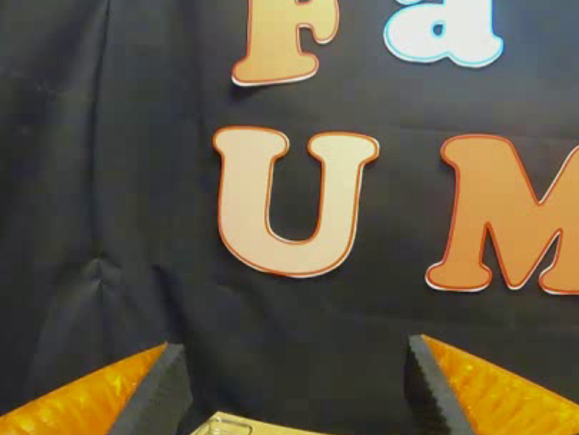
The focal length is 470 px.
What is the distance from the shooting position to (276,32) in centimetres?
84.1

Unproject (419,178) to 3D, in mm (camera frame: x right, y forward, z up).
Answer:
(222, 755, 71)

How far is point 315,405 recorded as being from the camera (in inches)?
34.34

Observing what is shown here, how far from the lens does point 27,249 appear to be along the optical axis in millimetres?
754

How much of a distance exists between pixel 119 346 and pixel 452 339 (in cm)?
67.9

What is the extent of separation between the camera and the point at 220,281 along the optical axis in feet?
2.924

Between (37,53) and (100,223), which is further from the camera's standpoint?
(100,223)

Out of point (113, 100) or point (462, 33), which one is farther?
point (113, 100)

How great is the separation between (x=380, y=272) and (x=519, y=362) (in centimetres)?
33.6

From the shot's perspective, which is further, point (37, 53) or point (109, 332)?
point (109, 332)

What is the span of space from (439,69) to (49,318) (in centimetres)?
90.6

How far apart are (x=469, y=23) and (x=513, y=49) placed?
0.100 m

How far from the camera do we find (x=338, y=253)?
809 millimetres

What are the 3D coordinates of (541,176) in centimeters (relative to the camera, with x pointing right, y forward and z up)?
(42.8, 69.3, 6.2)

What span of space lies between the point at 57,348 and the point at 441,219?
30.30 inches

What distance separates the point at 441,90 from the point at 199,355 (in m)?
0.767

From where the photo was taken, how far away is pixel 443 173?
74.1 cm

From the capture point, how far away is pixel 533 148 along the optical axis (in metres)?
0.692

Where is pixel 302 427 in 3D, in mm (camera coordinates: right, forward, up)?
(28, 896, -519)

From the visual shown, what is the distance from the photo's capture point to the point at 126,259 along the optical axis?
2.988 feet

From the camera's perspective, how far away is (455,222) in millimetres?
741
